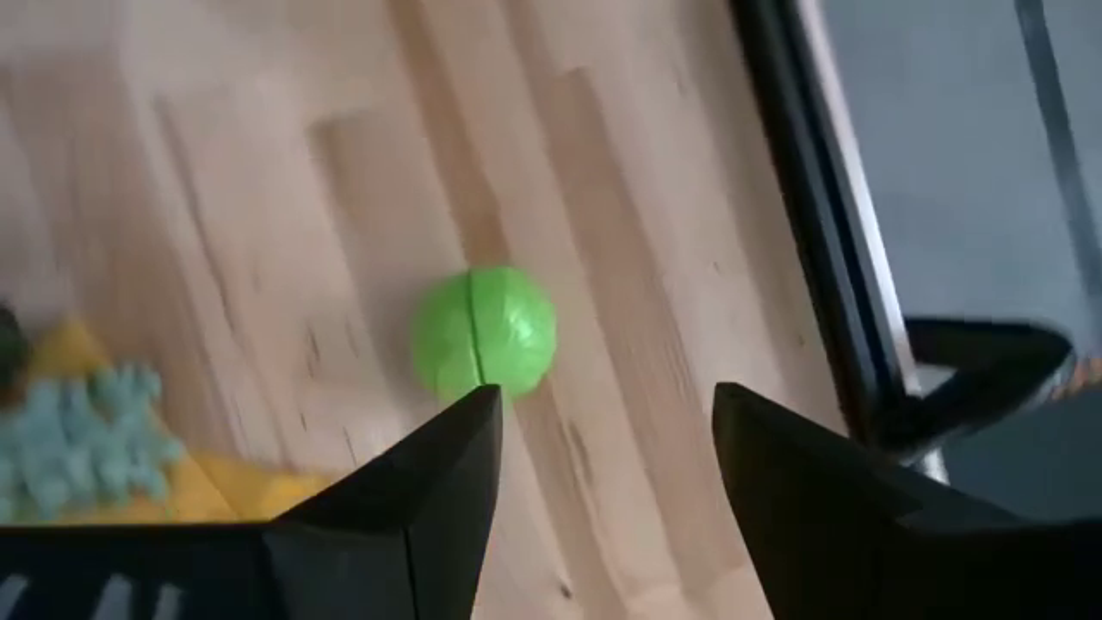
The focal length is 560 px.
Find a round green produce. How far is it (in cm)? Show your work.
Location: (484, 321)
Endpoints: (414, 339), (554, 328)
Apparent span = sqrt((554 - 414)**2 + (339 - 328)**2) = 140 px
Real span ~ 5.0 cm
Distance = focal length * real span / apparent span = 560 * 5.0 / 140 = 20.0 cm
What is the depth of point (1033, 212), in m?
0.28
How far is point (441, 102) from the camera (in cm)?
22.2
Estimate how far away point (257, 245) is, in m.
0.21
